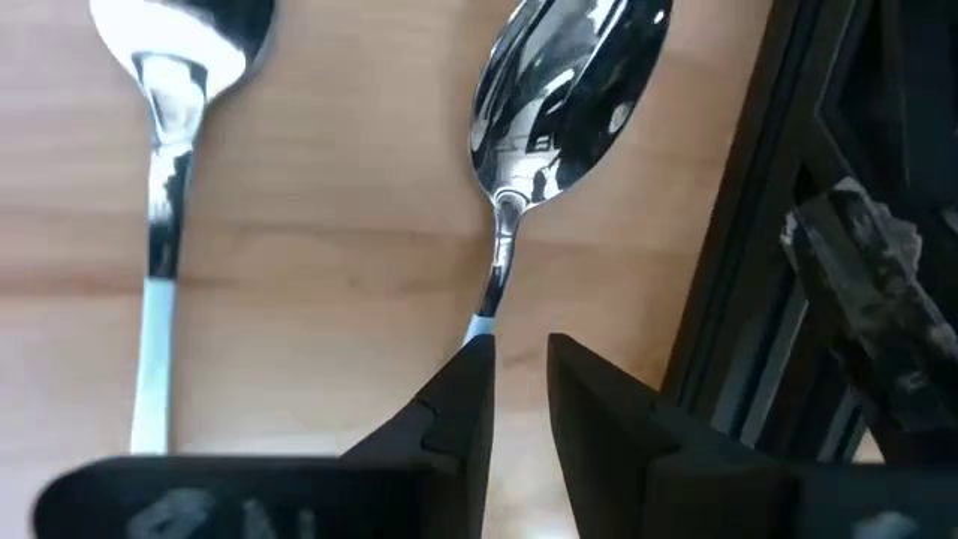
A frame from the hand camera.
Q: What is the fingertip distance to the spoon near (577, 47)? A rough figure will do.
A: 0.06 m
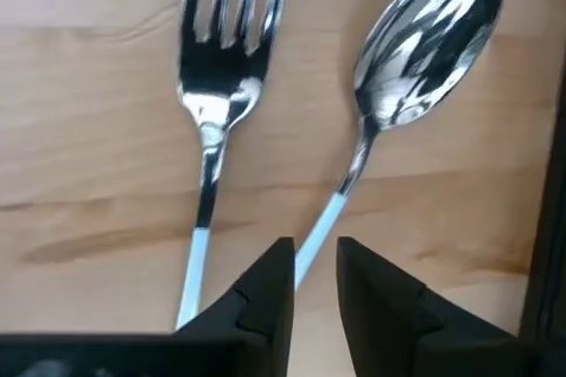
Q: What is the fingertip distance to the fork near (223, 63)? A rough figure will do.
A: 0.06 m
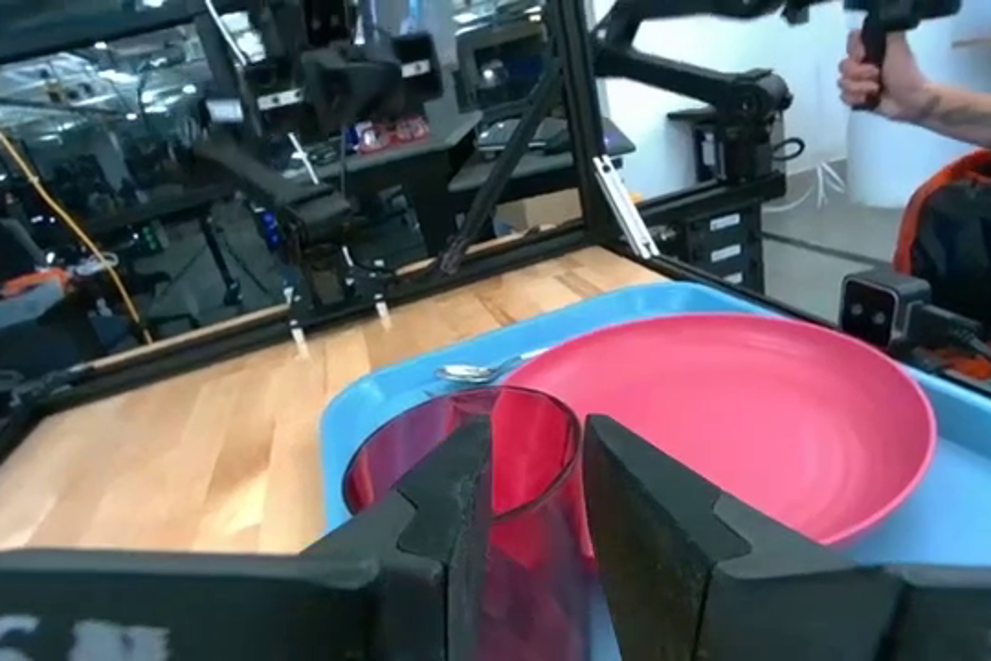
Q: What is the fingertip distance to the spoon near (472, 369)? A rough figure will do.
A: 0.42 m
